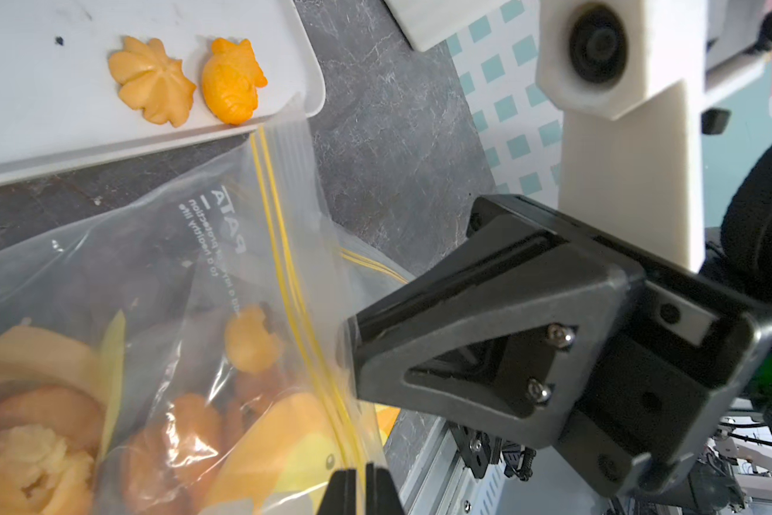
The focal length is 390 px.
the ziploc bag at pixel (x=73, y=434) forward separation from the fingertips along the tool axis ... 37 millimetres.
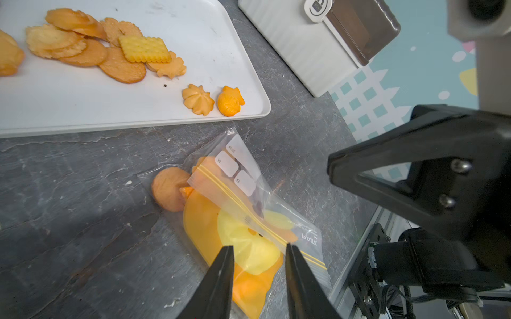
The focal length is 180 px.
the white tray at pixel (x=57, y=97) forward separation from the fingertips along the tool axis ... 94 millimetres.
